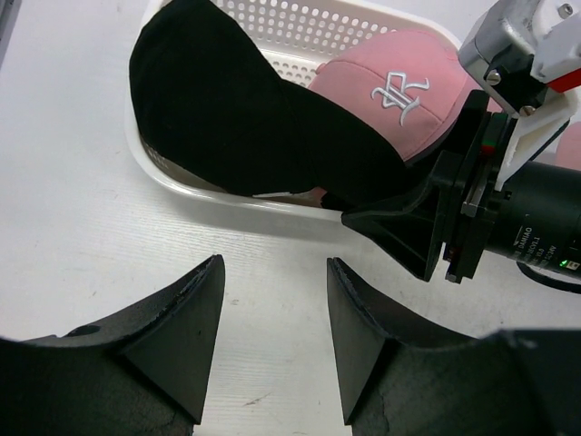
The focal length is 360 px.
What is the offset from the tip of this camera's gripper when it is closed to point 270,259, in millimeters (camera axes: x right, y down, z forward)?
(-15, 25, 254)

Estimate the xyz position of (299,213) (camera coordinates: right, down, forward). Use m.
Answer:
(0.010, -0.007, 0.330)

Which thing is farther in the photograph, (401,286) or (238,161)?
(401,286)

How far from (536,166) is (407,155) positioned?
0.533ft

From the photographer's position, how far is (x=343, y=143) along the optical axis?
0.849 feet

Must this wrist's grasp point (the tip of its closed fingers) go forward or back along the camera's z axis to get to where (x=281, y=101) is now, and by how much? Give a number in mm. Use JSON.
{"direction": "forward", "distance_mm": 99}

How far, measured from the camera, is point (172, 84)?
25.3 cm

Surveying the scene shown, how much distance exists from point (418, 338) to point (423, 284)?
397 mm

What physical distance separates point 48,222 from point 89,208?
0.042m

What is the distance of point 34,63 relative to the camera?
15.22 inches

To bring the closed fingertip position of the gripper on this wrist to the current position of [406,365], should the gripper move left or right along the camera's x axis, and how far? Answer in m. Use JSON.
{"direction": "right", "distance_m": 0.022}

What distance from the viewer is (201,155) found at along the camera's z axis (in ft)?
0.870

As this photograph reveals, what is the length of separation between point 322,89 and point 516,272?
35.0cm

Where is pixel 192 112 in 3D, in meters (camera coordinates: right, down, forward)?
(-0.069, -0.078, 0.254)

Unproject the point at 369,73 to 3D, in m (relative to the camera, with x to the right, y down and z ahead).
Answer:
(0.074, -0.135, 0.323)

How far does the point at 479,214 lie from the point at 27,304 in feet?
1.319

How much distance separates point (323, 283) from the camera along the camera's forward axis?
0.411 metres

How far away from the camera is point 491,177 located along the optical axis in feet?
0.566

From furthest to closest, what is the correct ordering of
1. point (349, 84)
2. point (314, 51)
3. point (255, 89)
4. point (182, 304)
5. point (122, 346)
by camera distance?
point (314, 51)
point (349, 84)
point (255, 89)
point (182, 304)
point (122, 346)

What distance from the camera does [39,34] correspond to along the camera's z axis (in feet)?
1.288

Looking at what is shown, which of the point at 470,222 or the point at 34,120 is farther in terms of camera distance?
the point at 34,120

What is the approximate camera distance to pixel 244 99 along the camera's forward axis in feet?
0.811

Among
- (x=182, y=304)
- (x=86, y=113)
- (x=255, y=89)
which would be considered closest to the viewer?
(x=182, y=304)

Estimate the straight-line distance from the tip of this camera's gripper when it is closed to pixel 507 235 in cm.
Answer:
12.8

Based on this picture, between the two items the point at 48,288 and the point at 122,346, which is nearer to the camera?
the point at 122,346

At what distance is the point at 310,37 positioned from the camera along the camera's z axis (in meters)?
0.422
